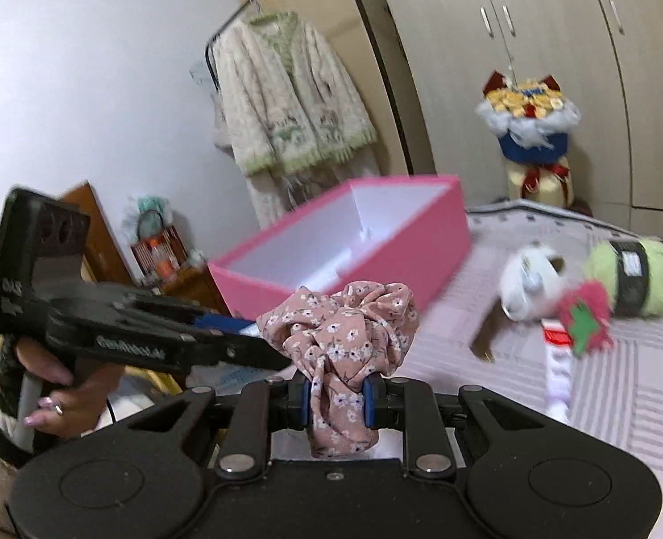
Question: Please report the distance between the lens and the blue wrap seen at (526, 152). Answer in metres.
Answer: About 0.682 metres.

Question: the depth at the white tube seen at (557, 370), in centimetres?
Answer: About 22.2 centimetres.

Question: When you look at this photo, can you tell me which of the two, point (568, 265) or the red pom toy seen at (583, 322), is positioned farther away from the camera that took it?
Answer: Point (568, 265).

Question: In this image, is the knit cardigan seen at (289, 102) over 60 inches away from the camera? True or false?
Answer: False.

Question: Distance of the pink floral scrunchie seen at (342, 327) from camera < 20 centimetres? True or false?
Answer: True.

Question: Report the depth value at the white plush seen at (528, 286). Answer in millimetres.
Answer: About 267 millimetres.

